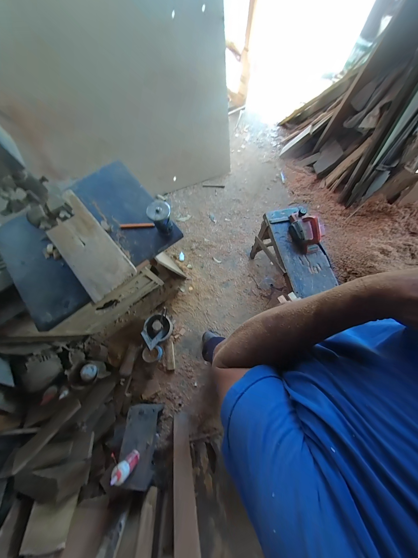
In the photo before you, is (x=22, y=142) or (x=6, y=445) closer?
(x=6, y=445)

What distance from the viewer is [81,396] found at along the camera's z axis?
1.25m

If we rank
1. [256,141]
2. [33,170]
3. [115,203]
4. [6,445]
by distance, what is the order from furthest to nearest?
[256,141] → [33,170] → [6,445] → [115,203]

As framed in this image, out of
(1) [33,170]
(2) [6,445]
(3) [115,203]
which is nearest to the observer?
(3) [115,203]

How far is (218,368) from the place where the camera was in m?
0.27

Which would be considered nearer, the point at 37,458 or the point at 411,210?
the point at 37,458

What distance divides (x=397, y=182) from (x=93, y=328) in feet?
8.07

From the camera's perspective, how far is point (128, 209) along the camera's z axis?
754mm

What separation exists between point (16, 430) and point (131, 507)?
875 mm

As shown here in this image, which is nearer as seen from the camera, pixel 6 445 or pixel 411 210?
pixel 6 445

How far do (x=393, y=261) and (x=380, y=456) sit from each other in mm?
1539

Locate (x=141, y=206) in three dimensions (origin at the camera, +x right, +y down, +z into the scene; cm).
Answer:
(-27.5, -29.4, 73.4)

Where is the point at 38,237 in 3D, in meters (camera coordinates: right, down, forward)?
(-0.681, -0.165, 0.722)

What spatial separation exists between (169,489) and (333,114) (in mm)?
3207

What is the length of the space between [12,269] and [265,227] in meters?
1.32

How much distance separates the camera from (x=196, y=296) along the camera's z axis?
155.2 cm

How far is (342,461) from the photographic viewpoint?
0.422 feet

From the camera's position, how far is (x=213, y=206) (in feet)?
6.04

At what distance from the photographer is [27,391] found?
1.13 metres

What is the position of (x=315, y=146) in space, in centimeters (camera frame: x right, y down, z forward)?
(104.6, -130.5, 177.8)

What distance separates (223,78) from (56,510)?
11.142ft

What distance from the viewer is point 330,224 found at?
5.305ft

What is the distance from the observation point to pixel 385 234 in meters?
1.33
